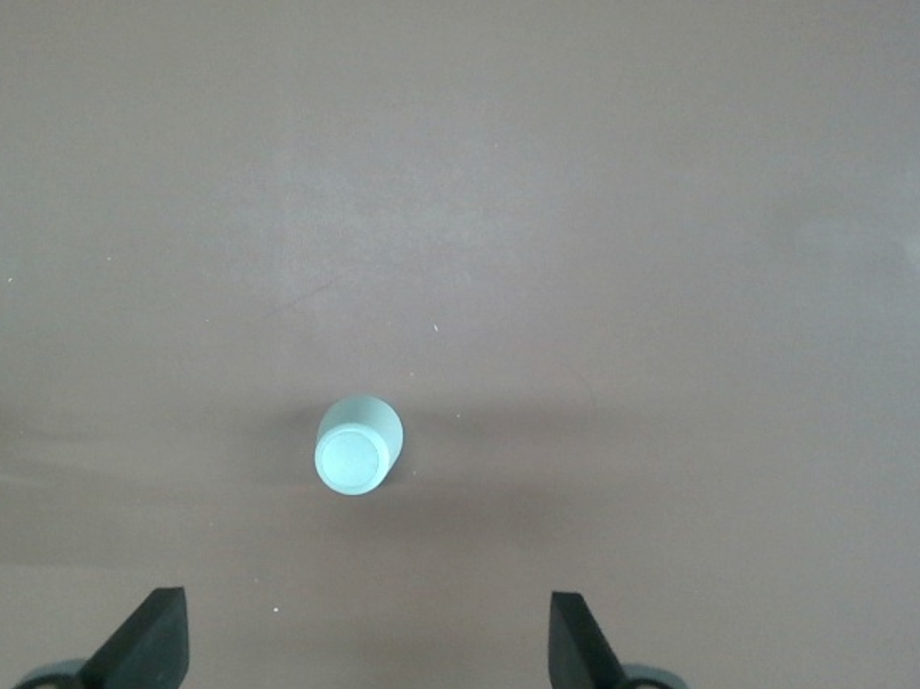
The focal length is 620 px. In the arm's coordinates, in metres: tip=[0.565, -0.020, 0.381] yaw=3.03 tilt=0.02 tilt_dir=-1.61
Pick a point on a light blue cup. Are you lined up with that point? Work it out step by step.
Light blue cup: pixel (360, 435)
Spot straight below the gripper: (400, 409)
Gap right in the image ≈ -0.027 m
Gap up in the image ≈ -0.006 m
Image right, in the arm's axes = (cos(yaw), sin(yaw)) = (cos(3.03), sin(3.03)) = (-0.994, 0.111)
Image up, in the arm's axes = (-sin(yaw), cos(yaw)) = (-0.111, -0.994)
Move = gap right * image right + gap up * image up = -0.027 * (-0.994, 0.111) + (-0.006) * (-0.111, -0.994) = (0.028, 0.003) m
Goal = tip + move = (0.565, -0.020) + (0.028, 0.003) = (0.593, -0.017) m
Length of the move = sqrt(0.028^2 + 0.003^2) = 0.028 m
Lined up (within 0.02 m)? 0.028 >= 0.02, so no
